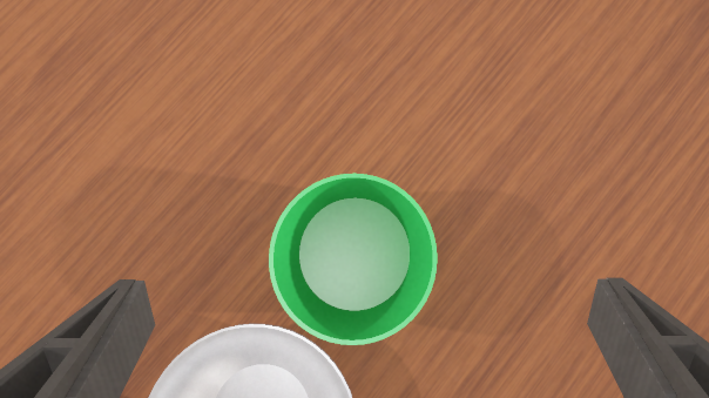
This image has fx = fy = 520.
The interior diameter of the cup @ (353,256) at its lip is 6.3 centimetres.
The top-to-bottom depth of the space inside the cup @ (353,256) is 5.8 centimetres.
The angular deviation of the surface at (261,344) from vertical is 51°.
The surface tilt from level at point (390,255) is 0°.
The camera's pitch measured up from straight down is 4°.
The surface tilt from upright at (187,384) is 46°.
